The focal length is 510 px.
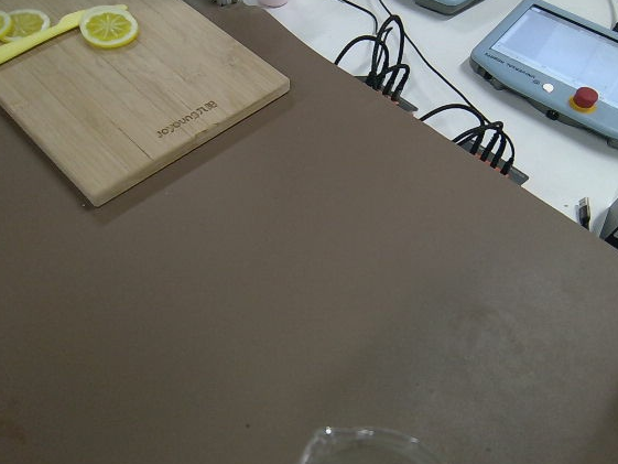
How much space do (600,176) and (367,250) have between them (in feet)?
1.299

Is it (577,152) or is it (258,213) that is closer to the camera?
(258,213)

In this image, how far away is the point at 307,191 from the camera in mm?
486

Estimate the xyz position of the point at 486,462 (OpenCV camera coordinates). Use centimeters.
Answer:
(12.6, 16.4, 35.8)

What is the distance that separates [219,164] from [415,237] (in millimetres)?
201

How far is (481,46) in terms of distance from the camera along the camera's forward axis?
2.456ft

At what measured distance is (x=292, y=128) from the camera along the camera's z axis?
53.0 cm

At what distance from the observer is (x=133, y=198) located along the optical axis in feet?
1.544

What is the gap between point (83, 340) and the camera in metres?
0.394

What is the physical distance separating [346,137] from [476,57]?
0.334 meters

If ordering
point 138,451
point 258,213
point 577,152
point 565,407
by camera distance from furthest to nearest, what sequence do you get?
point 577,152, point 258,213, point 565,407, point 138,451

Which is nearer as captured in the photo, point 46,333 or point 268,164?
point 46,333

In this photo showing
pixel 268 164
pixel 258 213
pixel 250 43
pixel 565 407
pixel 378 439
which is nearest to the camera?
pixel 378 439

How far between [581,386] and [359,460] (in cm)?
30.6

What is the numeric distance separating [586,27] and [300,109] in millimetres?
548

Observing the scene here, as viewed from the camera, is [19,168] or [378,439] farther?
[19,168]

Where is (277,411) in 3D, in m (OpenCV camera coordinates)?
(-0.023, 0.131, 0.372)

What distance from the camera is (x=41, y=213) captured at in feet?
1.496

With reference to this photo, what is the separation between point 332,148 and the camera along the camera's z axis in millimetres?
518

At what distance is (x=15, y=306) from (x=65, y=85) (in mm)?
240

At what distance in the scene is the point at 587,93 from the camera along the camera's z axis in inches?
26.25

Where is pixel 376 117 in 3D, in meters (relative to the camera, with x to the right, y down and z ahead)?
(0.072, -0.123, 0.546)

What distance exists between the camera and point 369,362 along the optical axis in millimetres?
396
